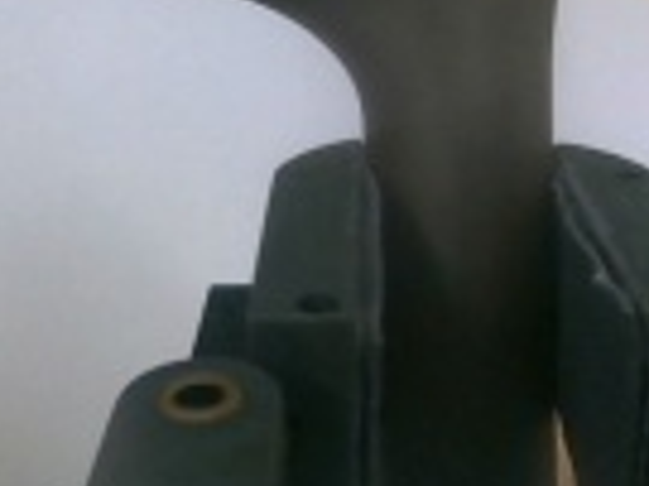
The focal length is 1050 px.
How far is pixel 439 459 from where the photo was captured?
8.7 centimetres

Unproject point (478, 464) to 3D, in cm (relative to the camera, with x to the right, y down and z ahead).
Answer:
(1.3, 1.8, 8.6)

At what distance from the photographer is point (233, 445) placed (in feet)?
0.216

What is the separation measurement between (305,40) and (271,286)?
299 mm

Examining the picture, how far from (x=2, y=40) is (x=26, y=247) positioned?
0.109m

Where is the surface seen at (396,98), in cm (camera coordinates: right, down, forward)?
(0.6, -1.2, 8.5)

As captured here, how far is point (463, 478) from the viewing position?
0.086 m

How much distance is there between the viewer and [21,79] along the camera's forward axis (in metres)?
0.367

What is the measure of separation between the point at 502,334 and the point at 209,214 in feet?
0.766

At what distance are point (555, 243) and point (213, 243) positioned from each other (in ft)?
0.737

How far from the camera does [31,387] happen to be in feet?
0.915

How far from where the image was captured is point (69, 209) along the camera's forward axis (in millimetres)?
322

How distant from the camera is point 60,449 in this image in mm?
266

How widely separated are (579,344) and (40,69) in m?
0.318

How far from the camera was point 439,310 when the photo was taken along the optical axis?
8.8cm

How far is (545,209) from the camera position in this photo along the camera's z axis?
0.291 feet

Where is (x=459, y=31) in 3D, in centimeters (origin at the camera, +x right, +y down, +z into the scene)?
(1.1, -1.7, 8.3)

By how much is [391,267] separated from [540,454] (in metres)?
0.020
